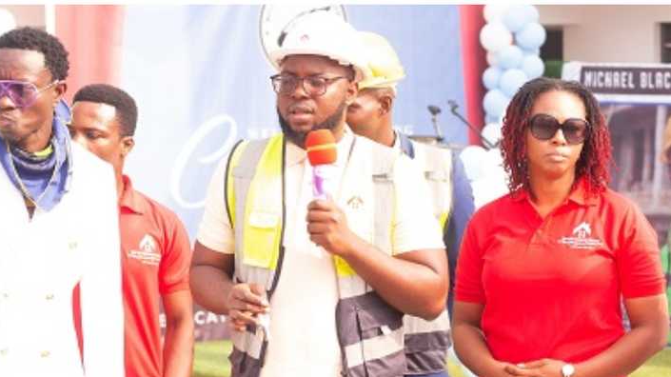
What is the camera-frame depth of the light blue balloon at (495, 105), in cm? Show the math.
Edge pixels: (497, 89), (497, 122)
Actual size across the view ≈ 24.4 cm
Size in the image = 122 - 89 = 33 px
Focal length ≈ 1820 px
Depth = focal length · actual size / size in the image = 1820 · 24.4 / 33 = 1345.7 cm
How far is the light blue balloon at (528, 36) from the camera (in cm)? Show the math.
Edge pixels: (514, 36), (545, 36)
Actual size across the view ≈ 23.1 cm
Size in the image = 545 - 514 = 31 px
Depth = focal length · actual size / size in the image = 1820 · 23.1 / 31 = 1356.2 cm
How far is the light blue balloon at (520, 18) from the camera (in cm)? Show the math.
Edge pixels: (502, 17), (538, 17)
Actual size across the view ≈ 27.3 cm
Size in the image = 538 - 502 = 36 px
Depth = focal length · actual size / size in the image = 1820 · 27.3 / 36 = 1380.2 cm
